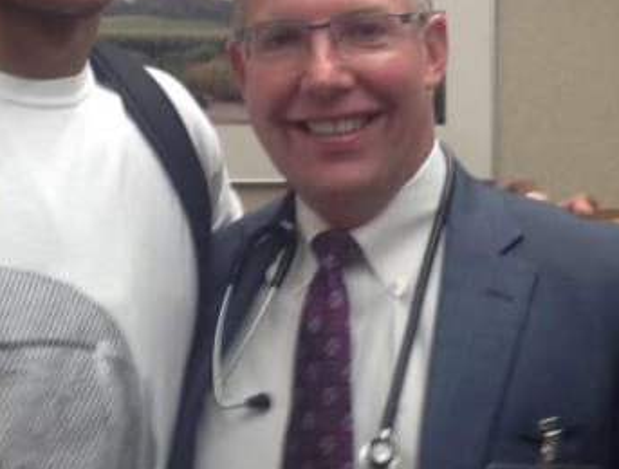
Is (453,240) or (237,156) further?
(237,156)

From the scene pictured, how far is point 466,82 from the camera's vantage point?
2883 millimetres

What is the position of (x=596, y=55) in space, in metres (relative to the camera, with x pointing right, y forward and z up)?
(0.66, 2.98, 0.42)

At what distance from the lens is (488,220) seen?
145 centimetres

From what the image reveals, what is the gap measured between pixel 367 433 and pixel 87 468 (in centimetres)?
32

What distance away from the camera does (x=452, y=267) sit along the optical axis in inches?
55.4

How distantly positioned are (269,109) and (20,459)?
1.68 ft

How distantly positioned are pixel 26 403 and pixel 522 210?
621 mm

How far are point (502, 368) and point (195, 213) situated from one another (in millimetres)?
378

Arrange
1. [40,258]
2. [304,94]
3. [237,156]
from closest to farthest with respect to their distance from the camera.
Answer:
[40,258], [304,94], [237,156]

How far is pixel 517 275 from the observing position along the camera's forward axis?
4.58ft

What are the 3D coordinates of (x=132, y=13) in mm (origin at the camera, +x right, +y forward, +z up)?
(-388, 2717, 488)

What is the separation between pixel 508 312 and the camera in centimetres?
137

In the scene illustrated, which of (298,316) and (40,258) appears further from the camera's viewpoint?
(298,316)

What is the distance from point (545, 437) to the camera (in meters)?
1.32

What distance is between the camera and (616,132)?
9.85 feet

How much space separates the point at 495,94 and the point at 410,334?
161cm

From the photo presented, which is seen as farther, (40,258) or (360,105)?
(360,105)

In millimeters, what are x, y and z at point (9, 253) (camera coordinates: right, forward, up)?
(-290, 1190, -19)

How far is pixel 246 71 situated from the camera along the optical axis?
149 cm

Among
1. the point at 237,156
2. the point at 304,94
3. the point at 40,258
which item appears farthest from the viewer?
the point at 237,156

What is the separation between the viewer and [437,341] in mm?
1366

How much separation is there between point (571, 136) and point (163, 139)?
1.75 meters
